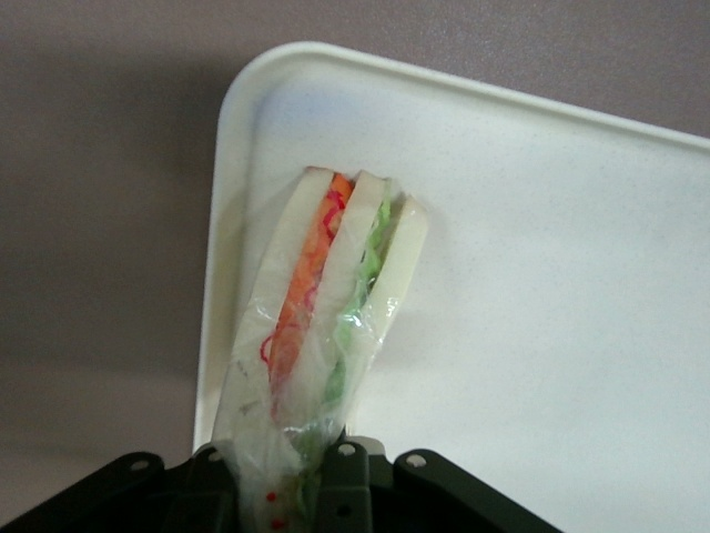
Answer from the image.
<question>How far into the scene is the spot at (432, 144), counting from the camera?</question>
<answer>I'd estimate 17.7 centimeters.</answer>
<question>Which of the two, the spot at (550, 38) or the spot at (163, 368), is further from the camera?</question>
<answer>The spot at (163, 368), it's more distant.</answer>
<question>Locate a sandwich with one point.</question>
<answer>(332, 282)</answer>
